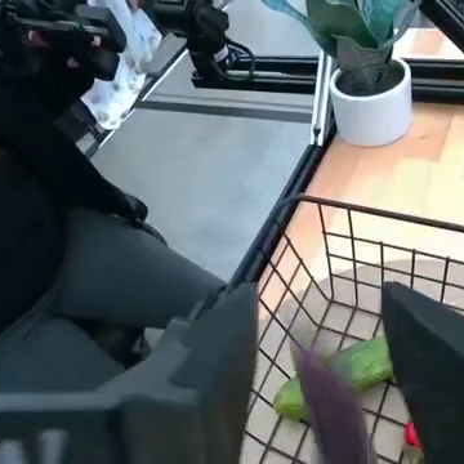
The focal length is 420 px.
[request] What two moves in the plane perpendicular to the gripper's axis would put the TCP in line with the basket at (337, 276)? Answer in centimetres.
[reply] Right 3.6 cm / down 13.2 cm.
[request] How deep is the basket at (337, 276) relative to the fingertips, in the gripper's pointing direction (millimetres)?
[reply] About 272 mm.
